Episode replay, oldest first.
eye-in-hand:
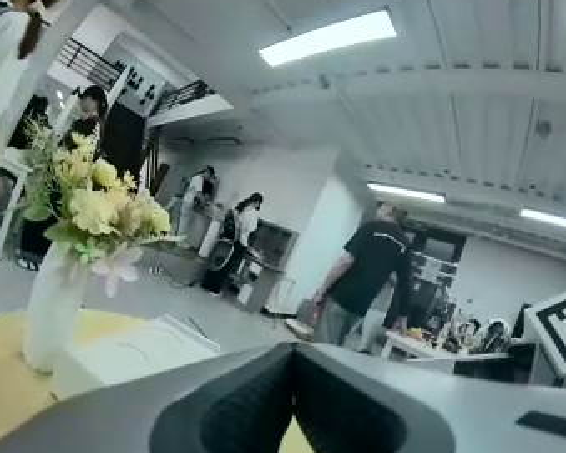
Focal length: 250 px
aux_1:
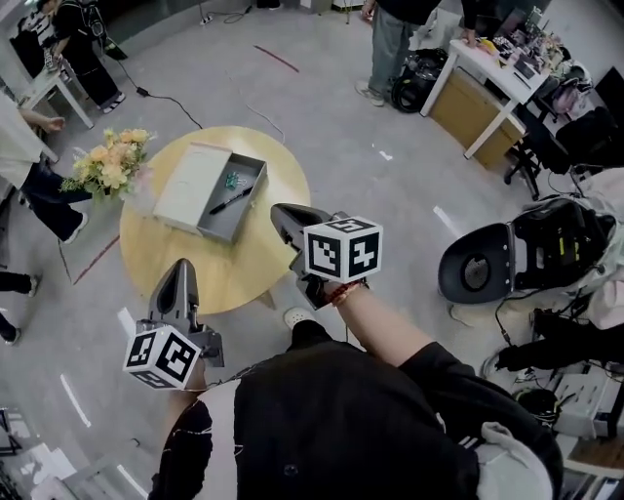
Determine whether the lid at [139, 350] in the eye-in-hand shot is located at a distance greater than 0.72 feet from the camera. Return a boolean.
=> True
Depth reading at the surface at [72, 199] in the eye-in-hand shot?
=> 0.8 feet.
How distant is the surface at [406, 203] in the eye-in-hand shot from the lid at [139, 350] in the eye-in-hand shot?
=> 15.5 feet.
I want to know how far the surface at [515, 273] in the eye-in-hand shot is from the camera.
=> 11.4 feet.
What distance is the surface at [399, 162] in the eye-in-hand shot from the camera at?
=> 11.3 feet.
